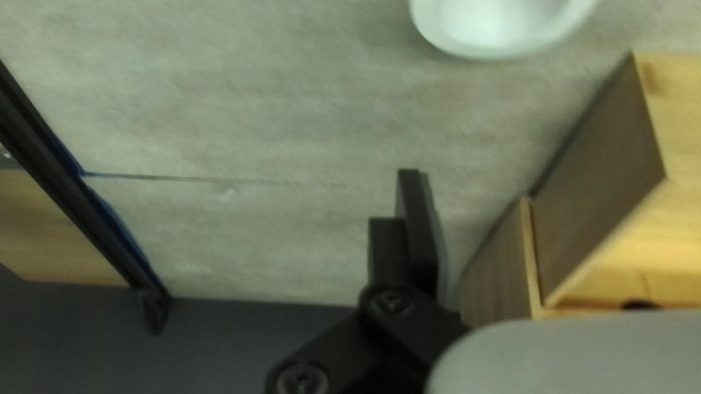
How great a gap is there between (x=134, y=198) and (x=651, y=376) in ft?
1.383

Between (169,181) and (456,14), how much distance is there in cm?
26.5

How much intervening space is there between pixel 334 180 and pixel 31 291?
481 mm

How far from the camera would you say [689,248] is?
42.3cm

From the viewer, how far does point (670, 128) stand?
249mm

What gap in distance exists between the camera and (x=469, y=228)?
1.567ft

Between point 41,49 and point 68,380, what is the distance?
49.9 centimetres

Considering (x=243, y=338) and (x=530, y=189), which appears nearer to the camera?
(x=530, y=189)

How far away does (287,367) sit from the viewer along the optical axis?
0.099 m

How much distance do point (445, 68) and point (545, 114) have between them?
70 mm

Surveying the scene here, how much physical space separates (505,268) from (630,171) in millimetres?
177

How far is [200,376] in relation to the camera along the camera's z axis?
0.686m

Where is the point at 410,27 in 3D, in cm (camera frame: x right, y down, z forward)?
(2.7, -7.7, 27.1)

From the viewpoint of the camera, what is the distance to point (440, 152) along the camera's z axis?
37.0cm

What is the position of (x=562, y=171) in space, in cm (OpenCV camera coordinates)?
(12.4, -1.5, 35.4)

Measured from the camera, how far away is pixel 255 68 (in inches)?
11.86

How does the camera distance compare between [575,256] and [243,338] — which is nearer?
[575,256]

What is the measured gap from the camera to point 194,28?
276 millimetres

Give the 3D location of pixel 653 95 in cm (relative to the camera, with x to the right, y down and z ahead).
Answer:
(12.9, -4.4, 25.8)

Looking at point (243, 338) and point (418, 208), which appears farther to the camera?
point (243, 338)

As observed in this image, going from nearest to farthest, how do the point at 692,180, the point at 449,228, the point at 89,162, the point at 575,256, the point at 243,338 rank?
the point at 692,180 < the point at 575,256 < the point at 89,162 < the point at 449,228 < the point at 243,338

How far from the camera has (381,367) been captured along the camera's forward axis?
0.103 meters

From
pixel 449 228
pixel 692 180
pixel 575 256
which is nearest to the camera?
pixel 692 180
